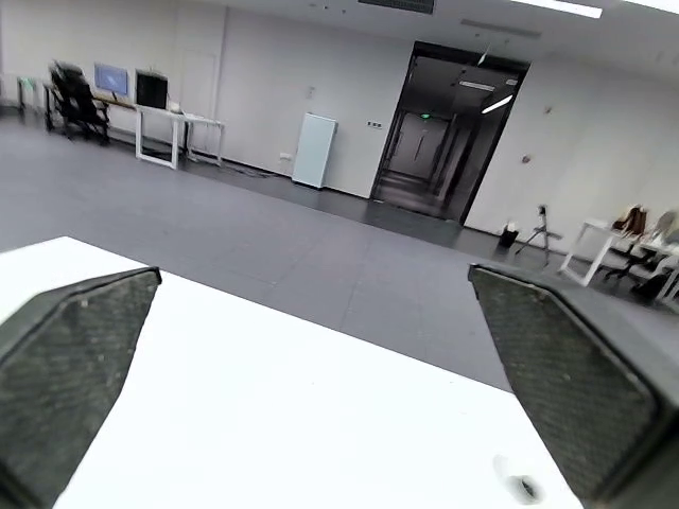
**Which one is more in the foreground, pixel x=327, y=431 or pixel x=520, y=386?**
Pixel x=520, y=386

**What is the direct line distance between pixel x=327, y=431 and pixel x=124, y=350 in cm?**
28 centimeters

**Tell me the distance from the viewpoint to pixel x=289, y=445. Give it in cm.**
29 centimeters

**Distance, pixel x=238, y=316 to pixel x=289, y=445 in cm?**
20 centimeters

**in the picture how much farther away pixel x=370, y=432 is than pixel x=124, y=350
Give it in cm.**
25 centimeters

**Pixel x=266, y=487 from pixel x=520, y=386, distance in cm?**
25 centimeters

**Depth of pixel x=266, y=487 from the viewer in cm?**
26 centimeters

